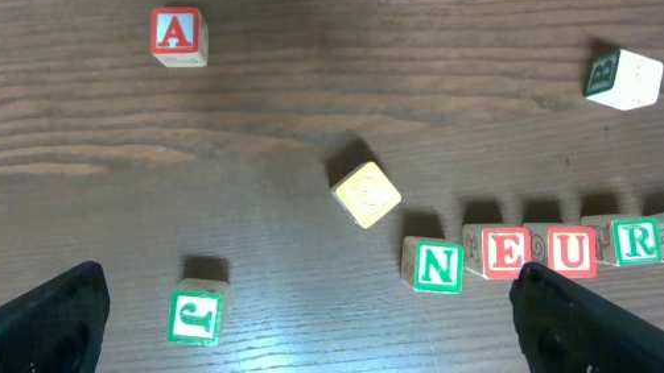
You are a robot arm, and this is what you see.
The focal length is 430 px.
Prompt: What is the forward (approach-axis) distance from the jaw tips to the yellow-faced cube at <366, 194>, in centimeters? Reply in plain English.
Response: Measured along the approach axis, the fingertips are short of the yellow-faced cube at <366, 194> by 14.8 centimeters.

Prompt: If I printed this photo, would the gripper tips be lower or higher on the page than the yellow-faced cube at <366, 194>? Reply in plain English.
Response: The gripper tips are lower in the photo.

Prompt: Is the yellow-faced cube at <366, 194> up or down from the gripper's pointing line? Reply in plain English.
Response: For pointing at the yellow-faced cube at <366, 194>, the required vertical shift in the gripper frame is down.

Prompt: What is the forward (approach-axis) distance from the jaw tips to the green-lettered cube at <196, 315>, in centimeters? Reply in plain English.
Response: Measured along the approach axis, the fingertips are short of the green-lettered cube at <196, 315> by 10.6 centimeters.

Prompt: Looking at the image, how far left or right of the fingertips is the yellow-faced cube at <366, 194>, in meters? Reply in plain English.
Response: The left-right offset of the yellow-faced cube at <366, 194> with respect to the end effector is 0.036 meters right.

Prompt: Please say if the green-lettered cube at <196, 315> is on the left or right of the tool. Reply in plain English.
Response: In this image, the green-lettered cube at <196, 315> sits on the gripper's left.

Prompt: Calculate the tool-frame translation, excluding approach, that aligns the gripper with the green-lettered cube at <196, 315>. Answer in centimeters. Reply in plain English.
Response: The sideways and vertical offset from the gripper's axis to the green-lettered cube at <196, 315> is 6.4 centimeters left and 13.1 centimeters down.

